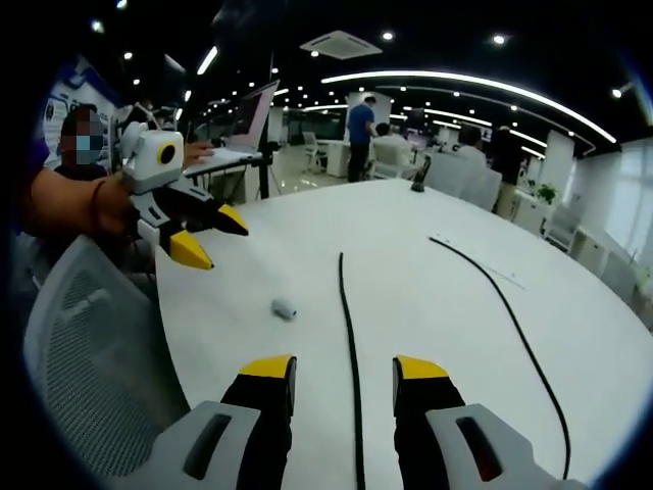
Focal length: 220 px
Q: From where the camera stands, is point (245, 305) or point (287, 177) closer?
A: Point (245, 305)
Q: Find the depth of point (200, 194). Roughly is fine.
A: Approx. 21 cm
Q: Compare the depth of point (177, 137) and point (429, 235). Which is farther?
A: Point (429, 235)
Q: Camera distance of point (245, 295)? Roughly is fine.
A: Approx. 30 cm
